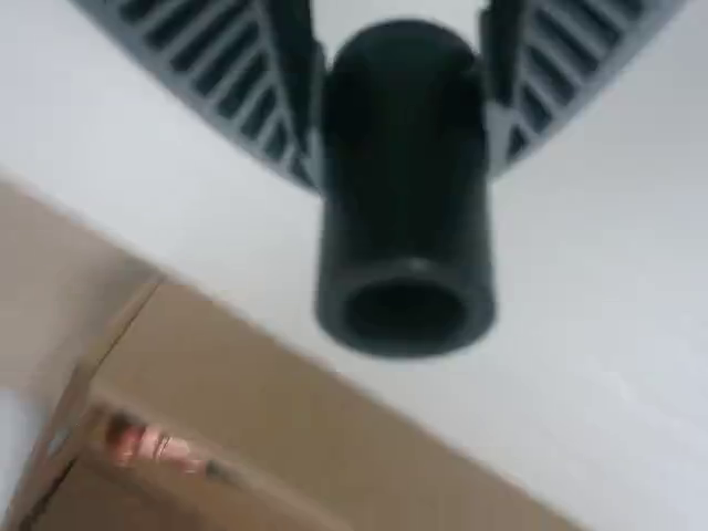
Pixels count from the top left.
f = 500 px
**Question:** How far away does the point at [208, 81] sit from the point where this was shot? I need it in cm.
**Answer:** It's about 5.8 cm away.

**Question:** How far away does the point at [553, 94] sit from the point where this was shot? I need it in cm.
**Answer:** It's about 6.1 cm away.

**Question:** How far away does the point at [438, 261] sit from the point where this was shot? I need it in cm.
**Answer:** It's about 6.3 cm away.

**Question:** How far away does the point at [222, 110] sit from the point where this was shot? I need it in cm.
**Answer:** It's about 6.2 cm away.

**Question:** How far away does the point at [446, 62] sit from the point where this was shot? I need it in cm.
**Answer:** It's about 7.3 cm away.

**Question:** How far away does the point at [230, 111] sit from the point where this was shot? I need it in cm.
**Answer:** It's about 6.3 cm away.

